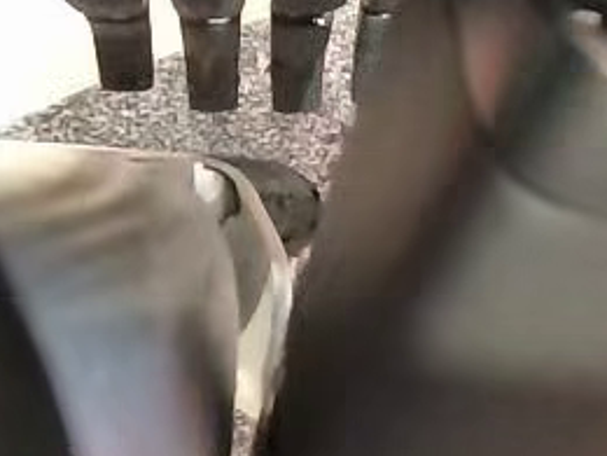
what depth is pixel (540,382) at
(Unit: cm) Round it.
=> The z-distance from the camera to pixel (540,382) is 7 cm.
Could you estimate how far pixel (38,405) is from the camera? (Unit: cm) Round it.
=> Pixel (38,405) lies at roughly 11 cm from the camera.
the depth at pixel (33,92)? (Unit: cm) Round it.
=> From the lens, pixel (33,92) is about 50 cm away.
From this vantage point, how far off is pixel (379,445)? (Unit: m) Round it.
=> Seen from the camera, pixel (379,445) lies at a depth of 0.08 m.
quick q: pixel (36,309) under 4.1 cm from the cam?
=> nope
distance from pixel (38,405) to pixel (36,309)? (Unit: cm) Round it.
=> Pixel (36,309) lies at a distance from pixel (38,405) of about 3 cm.
